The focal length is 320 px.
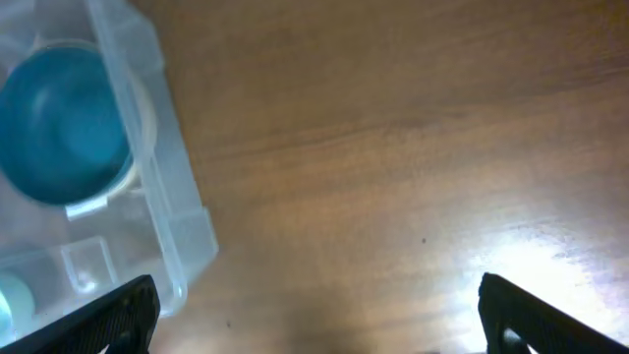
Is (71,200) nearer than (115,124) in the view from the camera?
Yes

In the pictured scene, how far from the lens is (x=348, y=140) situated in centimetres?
42.1

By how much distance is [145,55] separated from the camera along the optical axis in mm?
440

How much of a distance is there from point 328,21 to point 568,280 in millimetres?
449

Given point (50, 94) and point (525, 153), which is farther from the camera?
point (50, 94)

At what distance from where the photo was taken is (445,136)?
1.328 ft

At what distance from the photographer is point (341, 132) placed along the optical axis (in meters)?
0.421

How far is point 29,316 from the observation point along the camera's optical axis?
0.488m

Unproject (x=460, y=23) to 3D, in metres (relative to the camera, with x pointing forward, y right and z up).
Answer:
(0.395, 0.186, 0.191)

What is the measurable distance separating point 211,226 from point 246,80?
210 millimetres

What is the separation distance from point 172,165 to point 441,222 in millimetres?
348

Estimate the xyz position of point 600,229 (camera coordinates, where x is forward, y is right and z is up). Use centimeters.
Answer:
(38.7, 35.4, -6.6)

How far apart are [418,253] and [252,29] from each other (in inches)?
14.62

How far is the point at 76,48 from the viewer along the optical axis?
378 mm

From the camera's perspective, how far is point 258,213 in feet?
1.451

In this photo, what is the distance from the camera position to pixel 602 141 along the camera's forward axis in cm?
38.1

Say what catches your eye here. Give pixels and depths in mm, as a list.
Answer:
- container [168,197]: 354 mm
